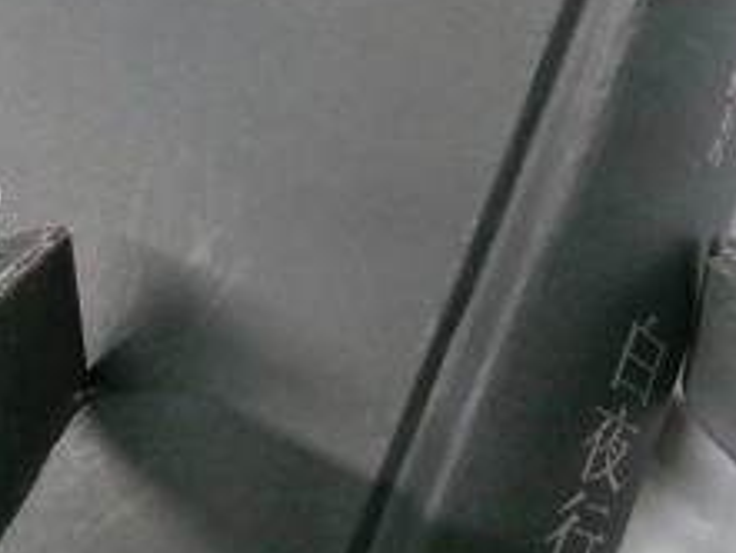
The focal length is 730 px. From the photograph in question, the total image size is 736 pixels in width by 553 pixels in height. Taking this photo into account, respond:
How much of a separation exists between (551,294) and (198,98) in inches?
1.85

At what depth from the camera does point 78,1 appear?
0.312 ft

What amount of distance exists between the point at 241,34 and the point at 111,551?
0.203ft

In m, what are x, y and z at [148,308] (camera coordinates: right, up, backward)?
(-0.026, -0.004, -0.084)

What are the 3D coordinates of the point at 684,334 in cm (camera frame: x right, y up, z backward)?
(3.7, -0.7, -8.8)

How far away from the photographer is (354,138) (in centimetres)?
7.7

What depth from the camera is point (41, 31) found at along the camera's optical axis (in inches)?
3.81

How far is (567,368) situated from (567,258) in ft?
0.037

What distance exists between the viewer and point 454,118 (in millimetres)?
74

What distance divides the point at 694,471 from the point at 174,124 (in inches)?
3.71

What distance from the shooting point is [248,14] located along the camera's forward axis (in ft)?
0.279

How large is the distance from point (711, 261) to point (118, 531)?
0.073m

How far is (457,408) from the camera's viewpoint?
70mm

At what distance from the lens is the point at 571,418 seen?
76mm

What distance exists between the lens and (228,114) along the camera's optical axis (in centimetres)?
8.4

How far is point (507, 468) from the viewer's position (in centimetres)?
7.2

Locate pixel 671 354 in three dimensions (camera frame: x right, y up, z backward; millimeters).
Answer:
(35, -9, -87)

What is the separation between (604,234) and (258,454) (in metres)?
0.042
